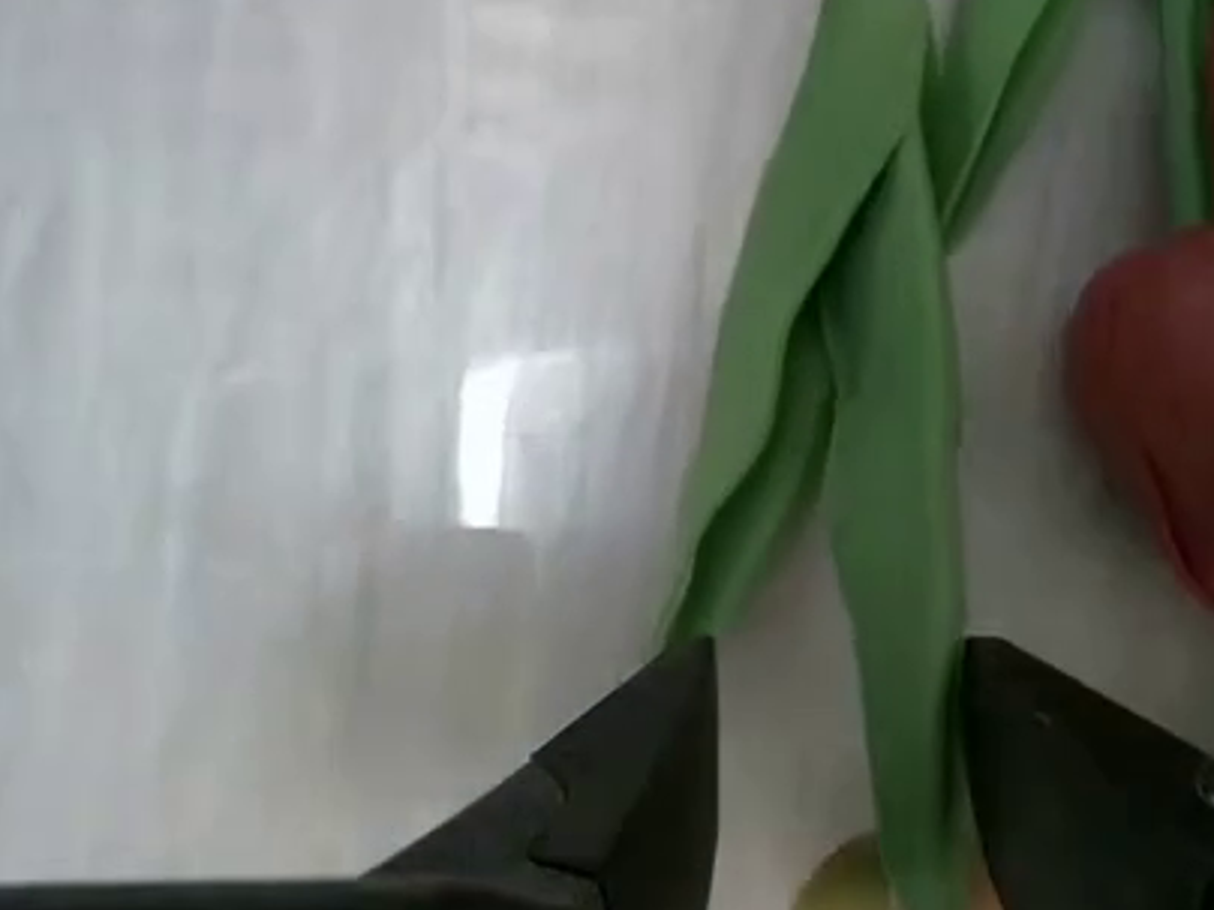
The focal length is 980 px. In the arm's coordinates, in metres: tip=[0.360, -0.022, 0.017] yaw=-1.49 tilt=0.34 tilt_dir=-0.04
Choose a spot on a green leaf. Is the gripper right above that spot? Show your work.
Green leaf: pixel (890, 539)
Where the gripper would land: (824, 661)
Gap right in the picture ~ 0.006 m
Gap up in the picture ~ 0.016 m
Picture right, in the arm's axes = (cos(yaw), sin(yaw)) = (cos(-1.49), sin(-1.49)) = (0.081, -0.997)
Picture up, in the arm's axes = (-sin(yaw), cos(yaw)) = (0.997, 0.081)
Move = gap right * picture right + gap up * picture up = 0.006 * (0.081, -0.997) + 0.016 * (0.997, 0.081) = (0.016, -0.005) m
Goal = tip + move = (0.360, -0.022) + (0.016, -0.005) = (0.376, -0.027) m
Distance to move = sqrt(0.016**2 + (-0.005)**2) = 0.017 m
Lined up (within 0.02 m)? 0.017 < 0.02, so yes
